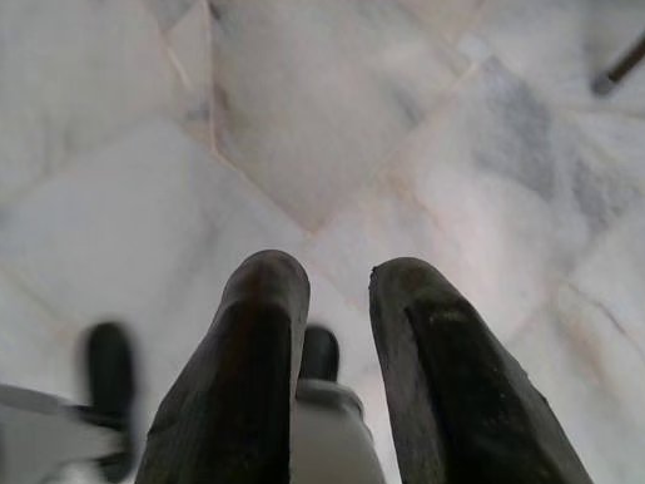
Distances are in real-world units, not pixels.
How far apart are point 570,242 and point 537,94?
0.20 meters

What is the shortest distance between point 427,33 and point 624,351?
48.4 cm

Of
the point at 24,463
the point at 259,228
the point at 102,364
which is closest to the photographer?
the point at 24,463

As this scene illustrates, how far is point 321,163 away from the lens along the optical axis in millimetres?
649

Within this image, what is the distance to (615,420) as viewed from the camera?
0.65 m

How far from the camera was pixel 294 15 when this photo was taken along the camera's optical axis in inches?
25.96

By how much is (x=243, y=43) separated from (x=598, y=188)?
497 millimetres

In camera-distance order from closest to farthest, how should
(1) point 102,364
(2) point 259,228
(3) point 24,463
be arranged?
(3) point 24,463
(1) point 102,364
(2) point 259,228

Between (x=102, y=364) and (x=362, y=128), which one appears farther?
(x=362, y=128)

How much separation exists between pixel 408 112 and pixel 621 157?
0.933 ft

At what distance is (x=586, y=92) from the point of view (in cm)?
66.1

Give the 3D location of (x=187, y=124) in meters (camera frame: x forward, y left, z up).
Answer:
(0.649, 0.175, 0.150)

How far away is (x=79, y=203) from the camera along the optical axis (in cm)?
64.2

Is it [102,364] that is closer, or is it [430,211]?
[102,364]

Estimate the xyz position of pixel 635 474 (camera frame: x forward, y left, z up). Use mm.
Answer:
(642, -399, -296)

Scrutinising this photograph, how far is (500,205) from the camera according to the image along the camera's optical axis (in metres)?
0.65

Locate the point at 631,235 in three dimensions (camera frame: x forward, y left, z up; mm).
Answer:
(656, -401, 9)

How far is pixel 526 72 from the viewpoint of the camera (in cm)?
66.1

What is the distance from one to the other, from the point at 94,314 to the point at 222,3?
43.3 cm

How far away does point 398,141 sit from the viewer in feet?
2.14

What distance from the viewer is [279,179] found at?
64.7cm

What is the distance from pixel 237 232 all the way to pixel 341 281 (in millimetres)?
146

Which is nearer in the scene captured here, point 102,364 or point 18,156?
point 102,364
